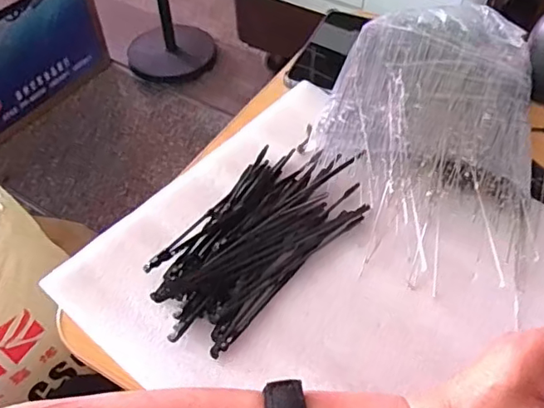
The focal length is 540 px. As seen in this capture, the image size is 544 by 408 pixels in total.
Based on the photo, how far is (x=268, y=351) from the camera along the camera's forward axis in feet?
1.40

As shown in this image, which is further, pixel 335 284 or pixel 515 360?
pixel 335 284

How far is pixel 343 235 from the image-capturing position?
0.50 m

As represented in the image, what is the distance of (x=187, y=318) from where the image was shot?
44.3 cm

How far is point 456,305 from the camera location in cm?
45.6

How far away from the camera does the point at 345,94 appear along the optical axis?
58.9 centimetres

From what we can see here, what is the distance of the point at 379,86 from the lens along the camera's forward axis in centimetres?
58.6

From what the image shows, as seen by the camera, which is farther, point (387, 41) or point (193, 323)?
point (387, 41)

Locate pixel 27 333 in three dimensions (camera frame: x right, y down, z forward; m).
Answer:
(-0.296, 0.158, 0.643)

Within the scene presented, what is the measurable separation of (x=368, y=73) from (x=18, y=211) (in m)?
0.44

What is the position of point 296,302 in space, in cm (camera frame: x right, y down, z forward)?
(2.1, 8.4, 45.8)

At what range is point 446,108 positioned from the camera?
21.96 inches

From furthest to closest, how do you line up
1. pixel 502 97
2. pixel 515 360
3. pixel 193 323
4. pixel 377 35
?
pixel 377 35
pixel 502 97
pixel 193 323
pixel 515 360

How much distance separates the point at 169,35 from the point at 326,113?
4.448ft

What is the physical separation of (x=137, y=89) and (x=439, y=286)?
1520 mm

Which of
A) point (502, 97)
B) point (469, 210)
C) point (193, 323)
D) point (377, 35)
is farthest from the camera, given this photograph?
point (377, 35)

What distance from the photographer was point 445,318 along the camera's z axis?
44.8 centimetres

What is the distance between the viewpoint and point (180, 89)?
1825 millimetres

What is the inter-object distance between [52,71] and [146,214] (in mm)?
1349

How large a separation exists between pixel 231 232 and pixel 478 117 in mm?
274

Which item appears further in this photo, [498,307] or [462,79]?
[462,79]

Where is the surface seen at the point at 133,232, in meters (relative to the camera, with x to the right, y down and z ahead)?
(-0.128, 0.027, 0.496)

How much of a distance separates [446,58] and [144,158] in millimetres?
1157
